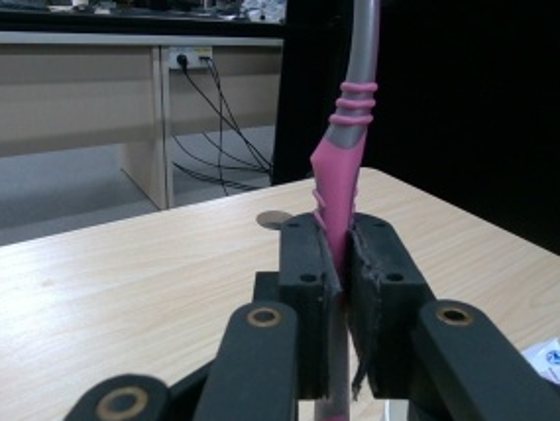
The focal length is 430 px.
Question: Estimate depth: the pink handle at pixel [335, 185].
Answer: 9.0 centimetres

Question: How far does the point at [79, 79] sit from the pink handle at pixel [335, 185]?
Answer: 156.4 centimetres

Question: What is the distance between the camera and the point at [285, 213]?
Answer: 54.2 centimetres

